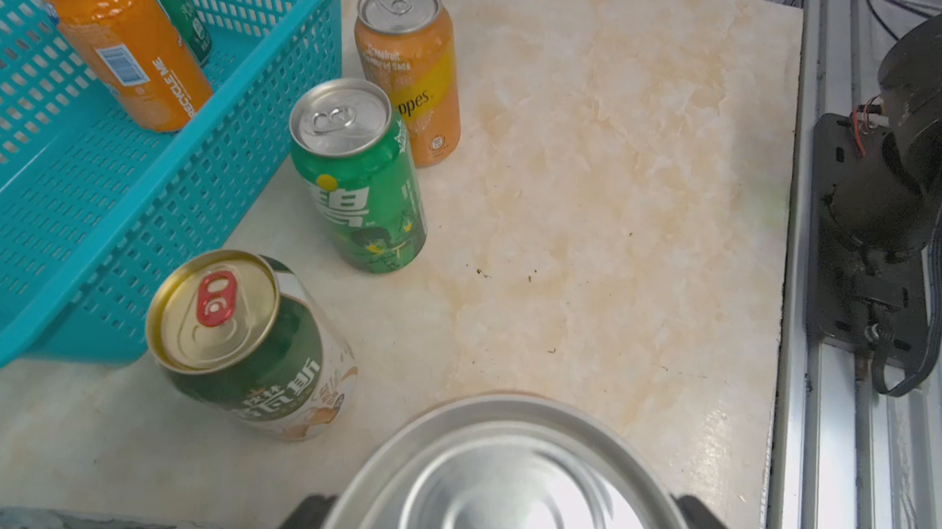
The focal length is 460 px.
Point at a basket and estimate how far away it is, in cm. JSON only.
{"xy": [7, 215], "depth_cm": 34.5}
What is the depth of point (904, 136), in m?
0.248
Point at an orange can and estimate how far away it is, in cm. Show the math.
Pixel: (103, 7)
Opposite edges: (85, 61), (163, 9)
Apparent span = √((163 - 85)² + (61 - 9)²) = 94 px
True span ≈ 6.1 cm
Depth = focal length × true span / apparent span = 460 × 6.1 / 94 = 29.9 cm
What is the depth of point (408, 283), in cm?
31.9
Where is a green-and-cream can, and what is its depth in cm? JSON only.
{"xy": [245, 344], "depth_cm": 18.3}
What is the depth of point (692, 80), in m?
0.422
